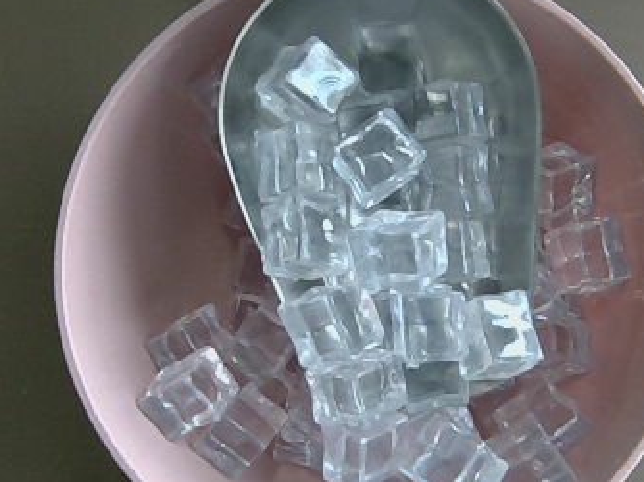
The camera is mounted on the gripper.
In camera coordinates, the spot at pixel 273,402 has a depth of 32 cm.
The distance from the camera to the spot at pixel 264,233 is 28 cm.
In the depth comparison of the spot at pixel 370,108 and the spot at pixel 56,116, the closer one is the spot at pixel 370,108.
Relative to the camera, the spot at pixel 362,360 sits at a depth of 28 cm.
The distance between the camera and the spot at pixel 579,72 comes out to 29 cm.
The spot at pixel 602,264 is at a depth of 31 cm.
